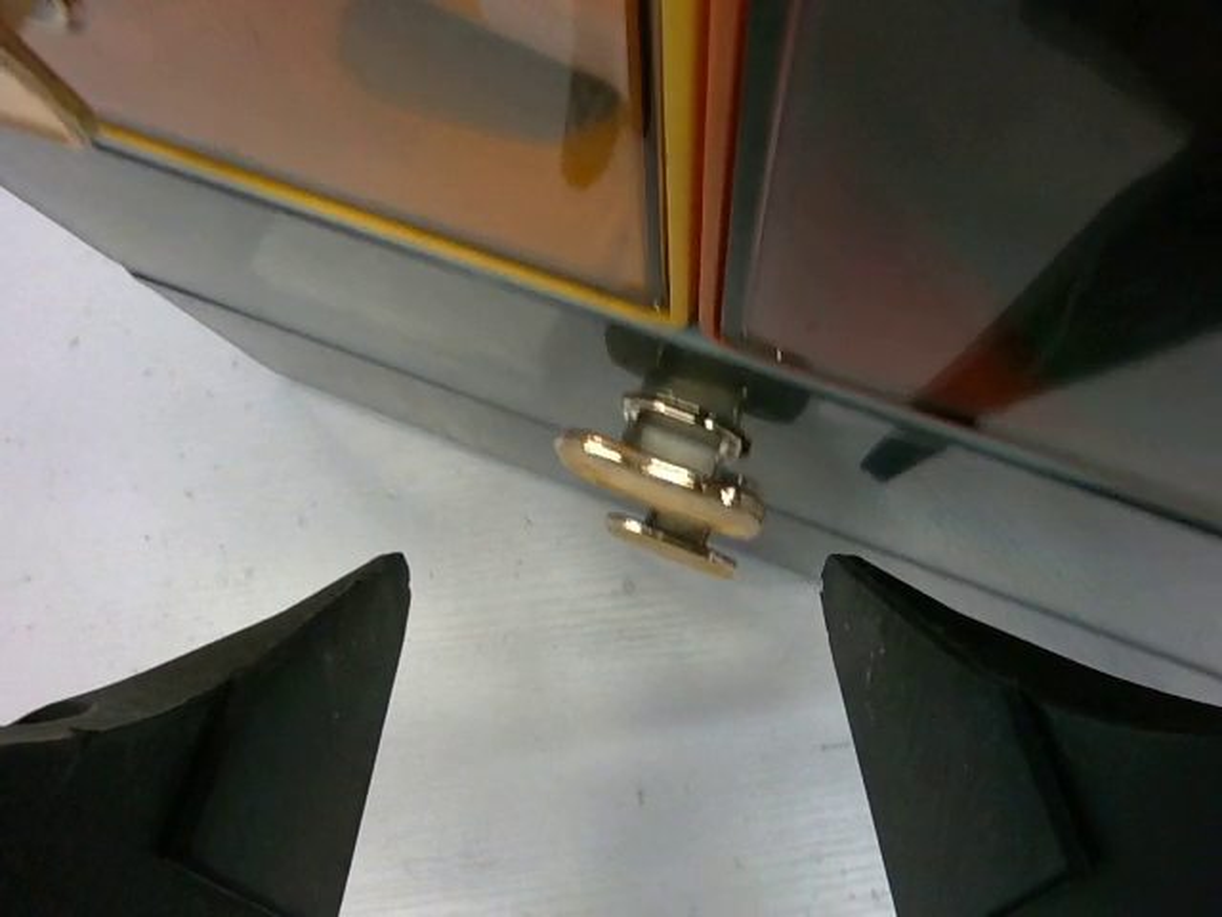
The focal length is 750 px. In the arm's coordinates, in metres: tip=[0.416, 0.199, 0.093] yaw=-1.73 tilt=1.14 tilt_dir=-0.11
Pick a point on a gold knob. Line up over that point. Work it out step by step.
Gold knob: pixel (659, 482)
Going straight down, the gripper lands at: (645, 625)
Gap right in the image ≈ 0.011 m
Gap up in the image ≈ 0.013 m
Image right, in the arm's axes = (cos(yaw), sin(yaw)) = (cos(-1.73), sin(-1.73)) = (-0.159, -0.987)
Image up, in the arm's axes = (-sin(yaw), cos(yaw)) = (0.987, -0.159)
Move = gap right × image right + gap up × image up = 0.011 × (-0.159, -0.987) + 0.013 × (0.987, -0.159) = (0.011, -0.013) m
Goal = tip + move = (0.416, 0.199) + (0.011, -0.013) = (0.427, 0.186) m
Length of the move = √(0.011² + (-0.013)²) = 0.017 m
Lined up before the move (within 0.02 m)? 0.017 < 0.02, so yes
